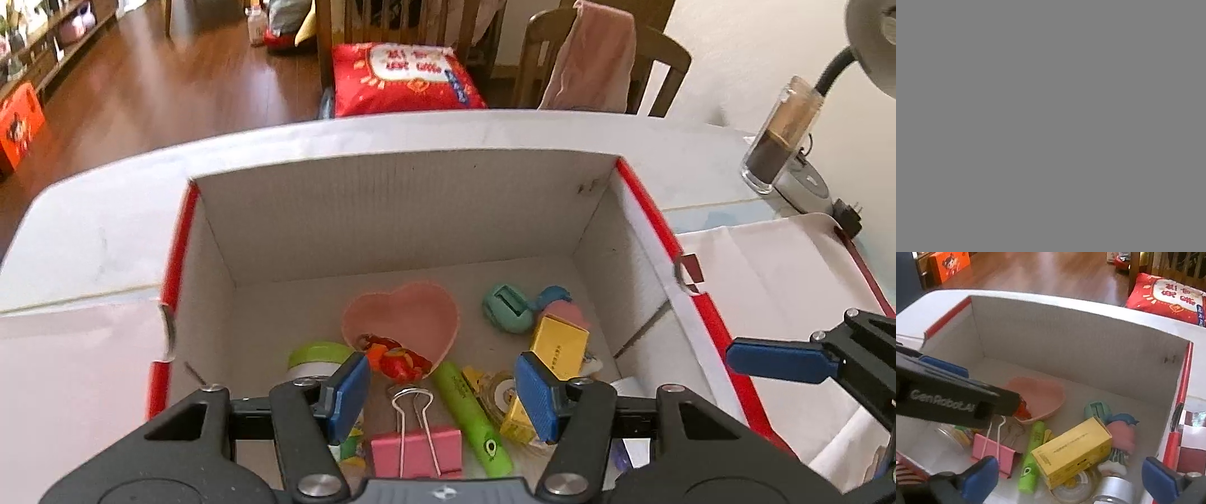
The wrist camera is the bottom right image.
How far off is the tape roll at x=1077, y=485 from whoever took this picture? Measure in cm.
About 24.3 centimetres.
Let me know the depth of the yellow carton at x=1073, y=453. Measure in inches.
About 9.2 inches.
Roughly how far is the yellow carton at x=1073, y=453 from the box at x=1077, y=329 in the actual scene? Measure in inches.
About 5.5 inches.
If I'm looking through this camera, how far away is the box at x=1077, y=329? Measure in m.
About 0.304 metres.
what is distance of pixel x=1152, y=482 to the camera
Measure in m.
About 0.106 metres.
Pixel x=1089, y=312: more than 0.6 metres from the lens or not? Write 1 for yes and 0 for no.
0
